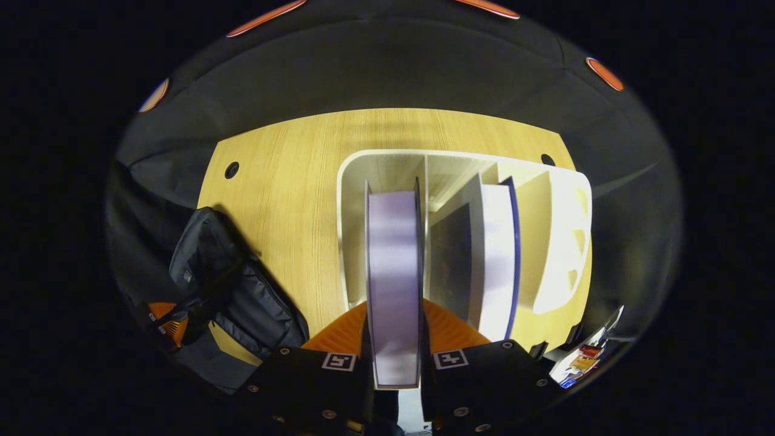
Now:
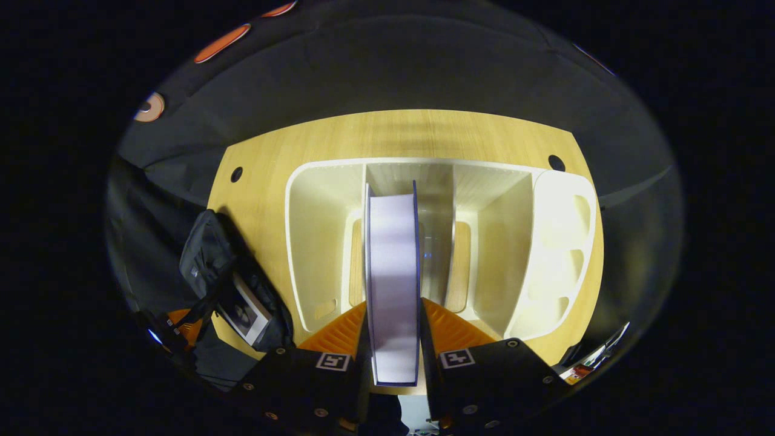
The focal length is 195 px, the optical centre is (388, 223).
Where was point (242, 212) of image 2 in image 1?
[240, 210]
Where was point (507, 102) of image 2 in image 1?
[508, 107]
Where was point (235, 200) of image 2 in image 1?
[231, 198]
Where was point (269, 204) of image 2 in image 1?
[275, 200]
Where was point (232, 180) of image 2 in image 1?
[227, 176]
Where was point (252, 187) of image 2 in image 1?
[251, 183]
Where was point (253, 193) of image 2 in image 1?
[252, 190]
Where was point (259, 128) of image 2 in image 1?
[259, 121]
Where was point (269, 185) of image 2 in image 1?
[273, 180]
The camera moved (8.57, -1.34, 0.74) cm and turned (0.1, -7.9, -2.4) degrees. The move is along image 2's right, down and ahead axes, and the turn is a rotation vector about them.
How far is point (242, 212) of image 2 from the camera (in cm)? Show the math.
Same point in image 1: (240, 210)
Lens distortion: too large to triangulate
Estimated depth: about 39.6 cm
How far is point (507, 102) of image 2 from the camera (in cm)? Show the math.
Same point in image 1: (508, 107)
Lens distortion: too large to triangulate
Estimated depth: about 24.6 cm
